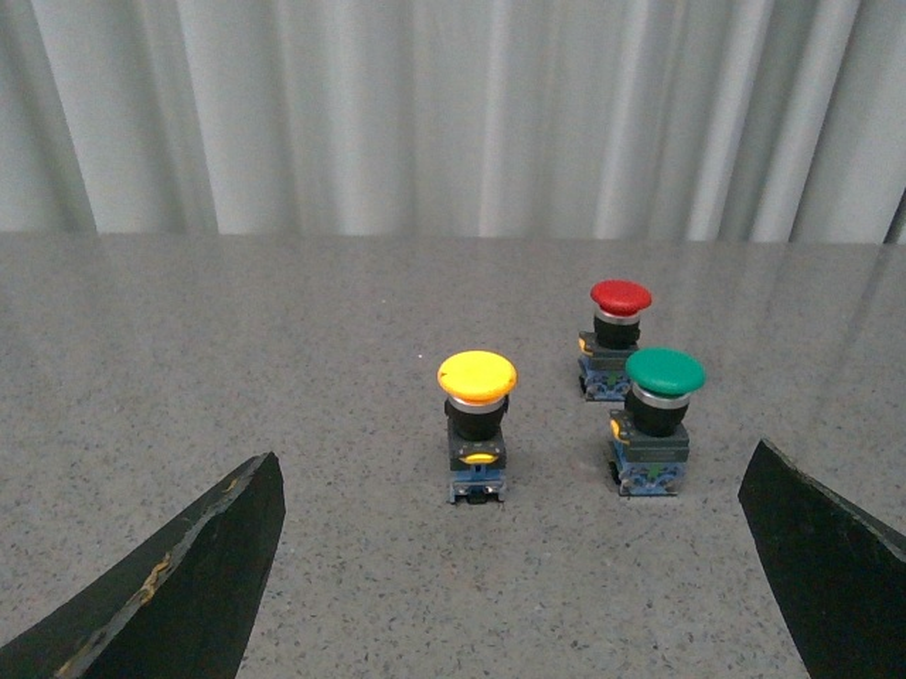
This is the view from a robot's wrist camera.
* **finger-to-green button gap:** 203 mm
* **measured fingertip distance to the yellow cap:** 174 mm
